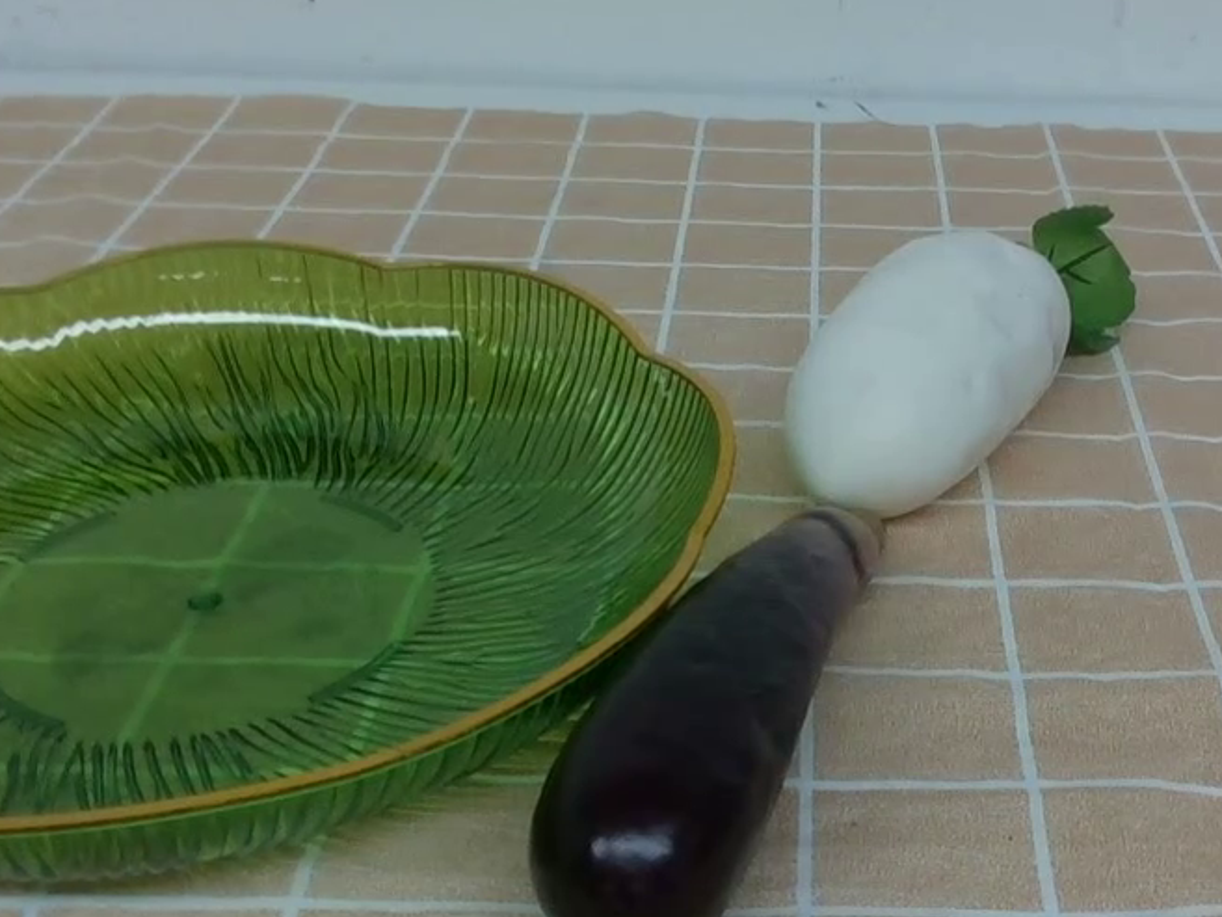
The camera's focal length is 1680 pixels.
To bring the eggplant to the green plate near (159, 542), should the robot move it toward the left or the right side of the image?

Left.

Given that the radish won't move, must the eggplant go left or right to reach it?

Right.

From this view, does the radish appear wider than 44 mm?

Yes.

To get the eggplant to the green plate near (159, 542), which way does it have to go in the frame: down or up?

Up.

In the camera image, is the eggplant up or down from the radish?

Down.

